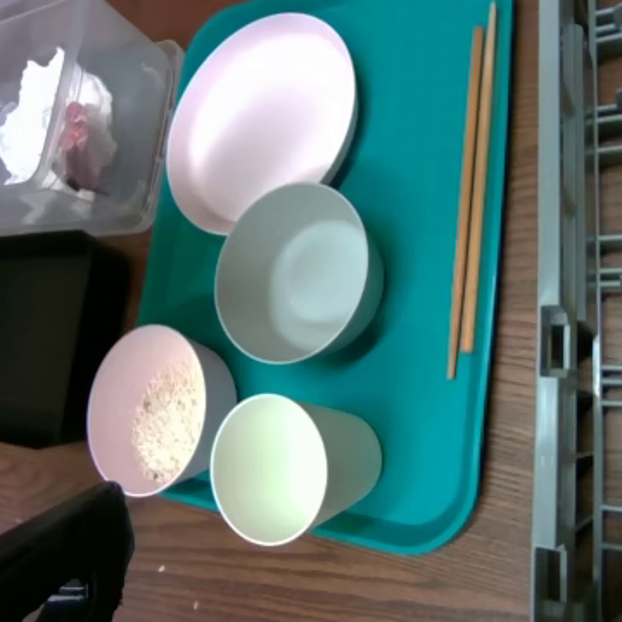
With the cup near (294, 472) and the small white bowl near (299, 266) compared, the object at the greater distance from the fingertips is the small white bowl.
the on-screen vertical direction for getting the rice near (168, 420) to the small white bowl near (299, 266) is up
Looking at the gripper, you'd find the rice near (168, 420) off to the left in this shot.
